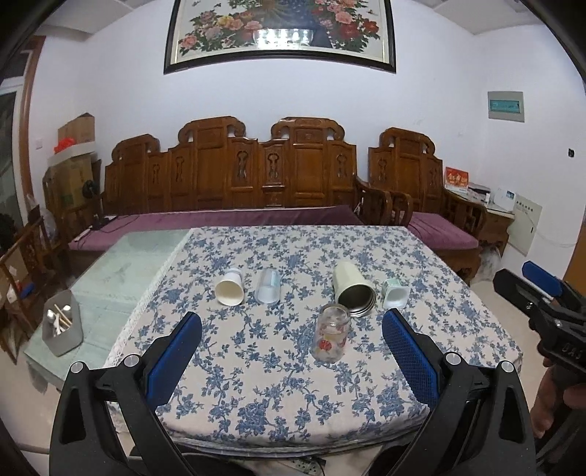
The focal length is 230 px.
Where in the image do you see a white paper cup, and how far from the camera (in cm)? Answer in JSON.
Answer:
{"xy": [230, 287], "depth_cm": 50.4}

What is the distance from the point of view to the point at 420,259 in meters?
0.724

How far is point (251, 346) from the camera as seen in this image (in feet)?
1.360

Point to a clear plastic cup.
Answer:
(268,286)

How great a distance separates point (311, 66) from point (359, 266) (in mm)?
1489

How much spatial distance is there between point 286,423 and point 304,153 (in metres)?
1.541

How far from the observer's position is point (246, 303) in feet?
1.732

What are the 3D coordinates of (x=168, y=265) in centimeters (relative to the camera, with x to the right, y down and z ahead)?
(-40.7, 5.5, 65.8)

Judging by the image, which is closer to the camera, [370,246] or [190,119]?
[370,246]

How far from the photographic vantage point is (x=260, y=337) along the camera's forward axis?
17.08 inches

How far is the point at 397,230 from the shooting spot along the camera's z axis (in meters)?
0.952

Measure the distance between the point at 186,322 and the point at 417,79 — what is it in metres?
2.128

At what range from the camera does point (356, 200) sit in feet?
5.013

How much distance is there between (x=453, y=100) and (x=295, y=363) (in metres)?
2.293

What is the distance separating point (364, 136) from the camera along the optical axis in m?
1.481

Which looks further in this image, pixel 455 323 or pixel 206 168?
pixel 206 168

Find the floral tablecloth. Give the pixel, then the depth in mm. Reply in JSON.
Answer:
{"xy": [293, 388], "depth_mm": 330}

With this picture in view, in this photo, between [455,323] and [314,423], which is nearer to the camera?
[314,423]

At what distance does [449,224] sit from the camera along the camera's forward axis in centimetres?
134.5

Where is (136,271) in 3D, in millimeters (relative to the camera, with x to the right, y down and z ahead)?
(-527, 77, 621)
